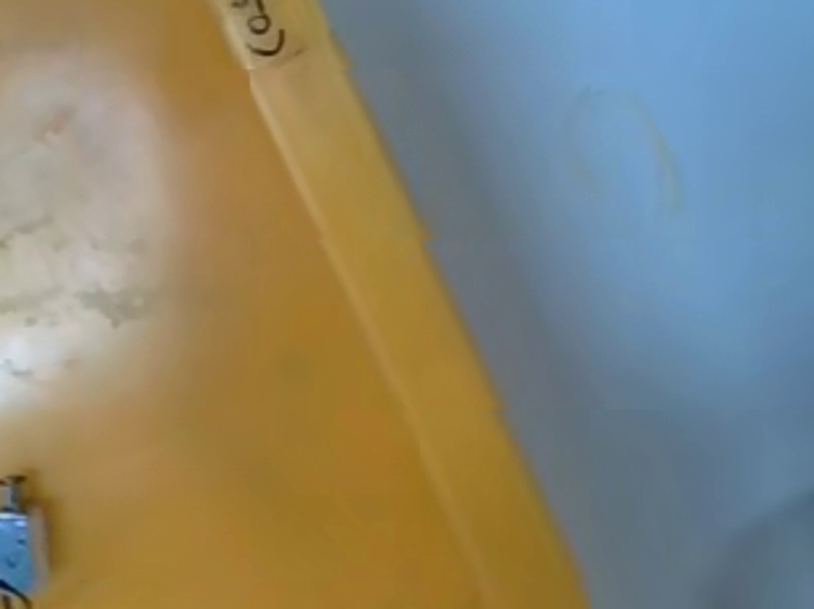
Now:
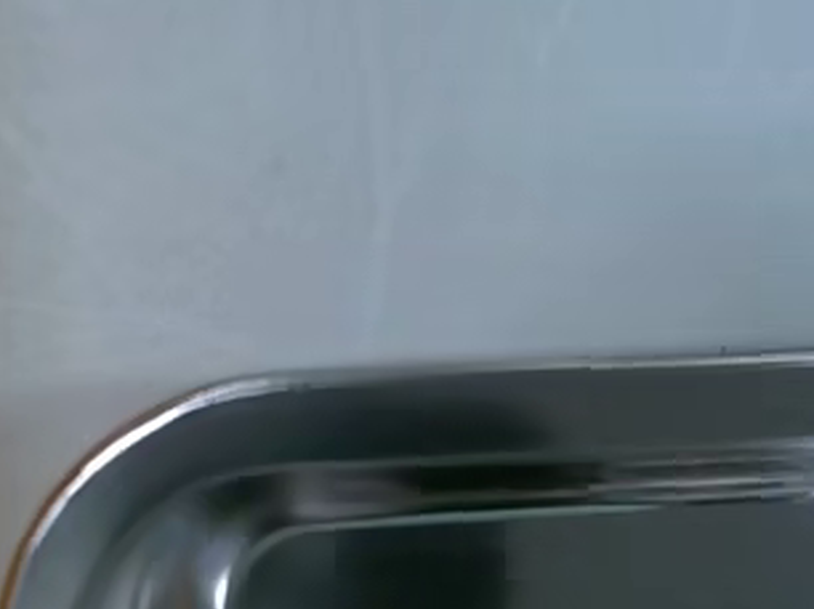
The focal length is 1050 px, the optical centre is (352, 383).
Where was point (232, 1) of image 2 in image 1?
[790, 262]
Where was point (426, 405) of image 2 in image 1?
out of view
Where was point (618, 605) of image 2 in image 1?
out of view
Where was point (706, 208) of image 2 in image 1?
out of view
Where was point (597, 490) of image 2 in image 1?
out of view
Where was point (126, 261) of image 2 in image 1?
[774, 431]
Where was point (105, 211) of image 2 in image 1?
[752, 407]
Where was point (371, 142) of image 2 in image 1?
out of view
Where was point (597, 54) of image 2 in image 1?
out of view
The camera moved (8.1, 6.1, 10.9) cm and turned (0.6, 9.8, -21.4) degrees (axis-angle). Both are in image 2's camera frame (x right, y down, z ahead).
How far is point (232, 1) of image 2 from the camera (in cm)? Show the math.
In image 1: (790, 262)
Lens distortion: small
With the camera's turn undone = (790, 262) rotated by (-0.6, -9.8, 21.4) degrees = (606, 406)
Disparity in y = 406 - 1 = 405 px
Pixels from centre = 406 - 383 = 23 px
Depth = (focal length * move down - pixels from centre * move ahead) / disparity = (1050 * 6.1 - 23 * 10.9) / 405 = (6405 - 250.7) / 405 = 6154.3 / 405 = 15.2 cm
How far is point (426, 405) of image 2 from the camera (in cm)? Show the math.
In image 1: out of view, so can't triangulate
Estimated depth ~ 12.9 cm
